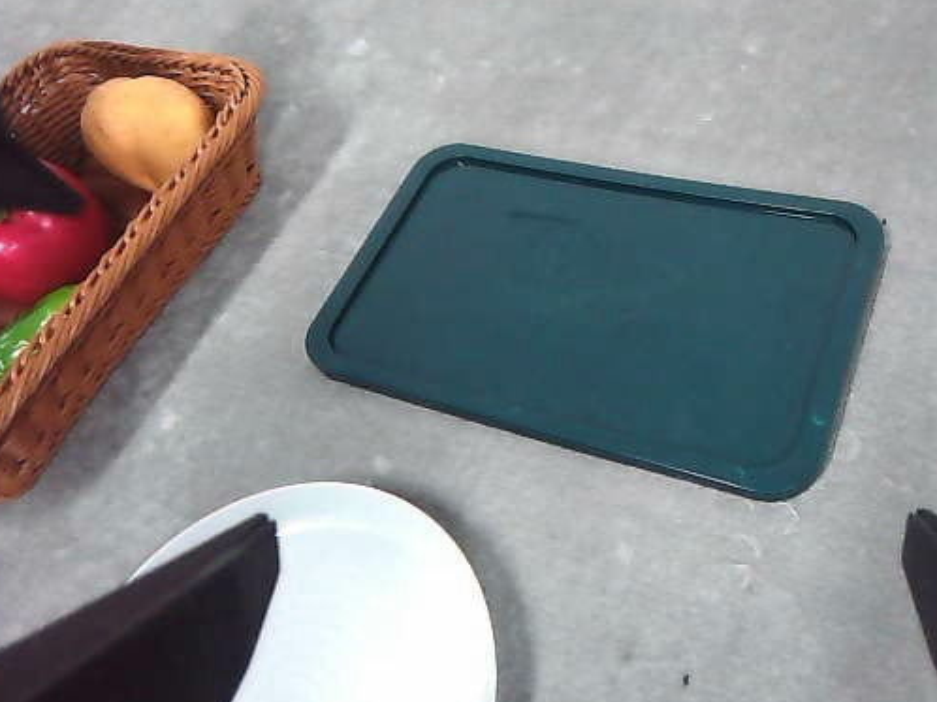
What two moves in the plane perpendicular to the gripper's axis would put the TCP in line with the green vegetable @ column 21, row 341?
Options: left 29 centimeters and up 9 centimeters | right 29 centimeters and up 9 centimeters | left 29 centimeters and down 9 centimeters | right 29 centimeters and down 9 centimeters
left 29 centimeters and down 9 centimeters

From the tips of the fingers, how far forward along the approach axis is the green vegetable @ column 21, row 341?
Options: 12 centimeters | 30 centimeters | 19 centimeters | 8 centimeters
30 centimeters

